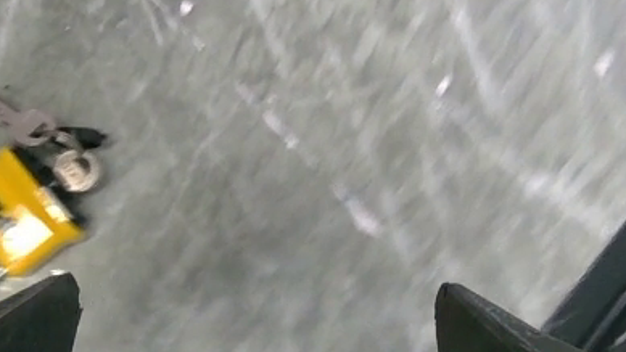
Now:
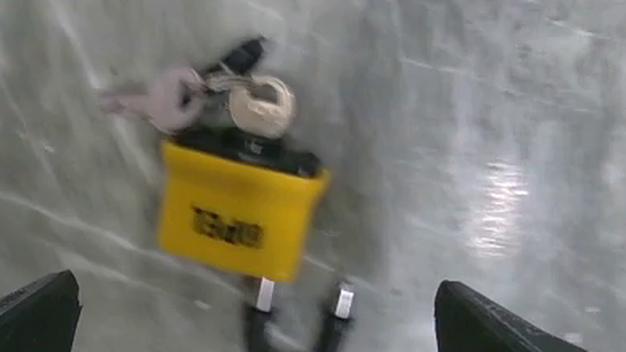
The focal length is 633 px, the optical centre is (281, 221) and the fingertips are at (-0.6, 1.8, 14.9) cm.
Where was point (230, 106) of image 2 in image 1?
[59, 156]
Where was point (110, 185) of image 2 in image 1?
out of view
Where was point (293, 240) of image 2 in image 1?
[38, 256]
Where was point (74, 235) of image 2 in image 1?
out of view
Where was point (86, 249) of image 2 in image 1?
out of view
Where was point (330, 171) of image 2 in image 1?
[89, 236]
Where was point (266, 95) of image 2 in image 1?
[83, 165]
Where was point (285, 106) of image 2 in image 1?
[90, 179]
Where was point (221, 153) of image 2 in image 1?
[35, 177]
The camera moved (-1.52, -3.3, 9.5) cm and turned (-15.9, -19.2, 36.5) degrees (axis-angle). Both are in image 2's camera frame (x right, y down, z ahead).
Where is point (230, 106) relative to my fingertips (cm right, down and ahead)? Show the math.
In image 1: (59, 156)
Lens distortion: small
With the camera's turn undone = (59, 156) rotated by (15.9, 19.2, -36.5) degrees = (214, 70)
Shift in y = 70 - 106 = -36 px
Pixels from centre = 70 - 221 = -151 px
Depth = (focal length * move down - pixels from centre * move ahead) / shift = (633 * (-3.3) - (-151) * 9.5) / (-36) = (-2088.9 - (-1434.5)) / (-36) = -654.4 / (-36) = 18.2 cm
Right of the camera = (x - centre x) * depth / focal length = (230 - 281) * 18.2 / 633 = -1.5 cm
Down from the camera = (y - centre y) * depth / focal length = (106 - 221) * 18.2 / 633 = -3.3 cm
From the fingertips = (right, down, depth) - fingertips = (-1.5, -3.3, 18.2) - (-0.6, 1.8, 14.9) = (-0.9, -5.1, 3.3) cm
Between the fingers? no
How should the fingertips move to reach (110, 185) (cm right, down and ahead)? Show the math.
In image 1: out of view, so can't triangulate
Estimated depth: about 21.3 cm
Right of the camera = (x - centre x) * depth / focal length = (110 - 281) * 21.3 / 633 = -5.8 cm
Down from the camera = (y - centre y) * depth / focal length = (185 - 221) * 21.3 / 633 = -1.2 cm
From the fingertips = (right, down, depth) - fingertips = (-5.8, -1.2, 21.3) - (-0.6, 1.8, 14.9) = (-5.2, -3.0, 6.4) cm
Between the fingers? no
